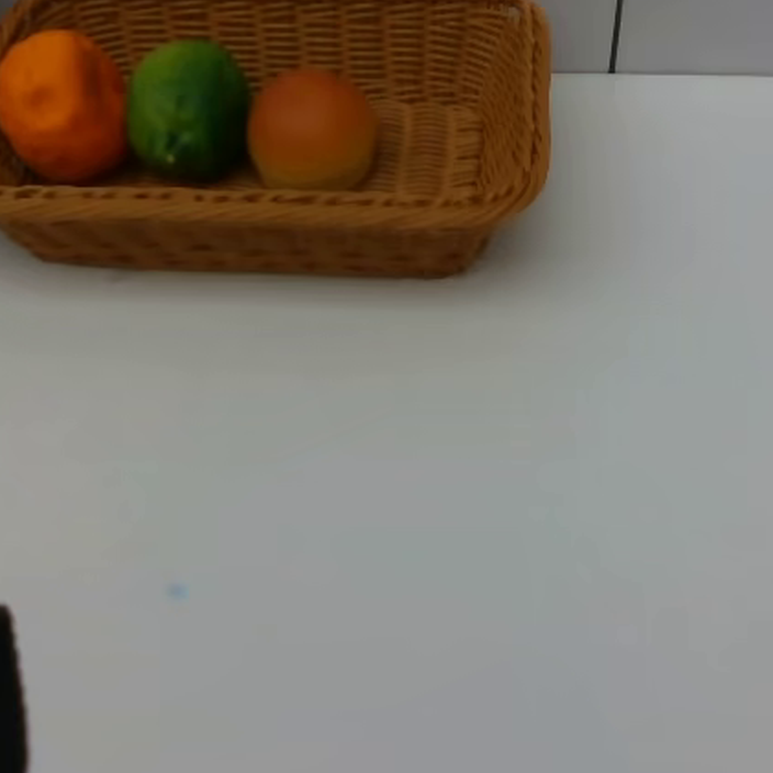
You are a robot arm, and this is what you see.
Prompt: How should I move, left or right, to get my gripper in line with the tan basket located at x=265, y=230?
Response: left

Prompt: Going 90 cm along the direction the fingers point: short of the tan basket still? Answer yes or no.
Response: no

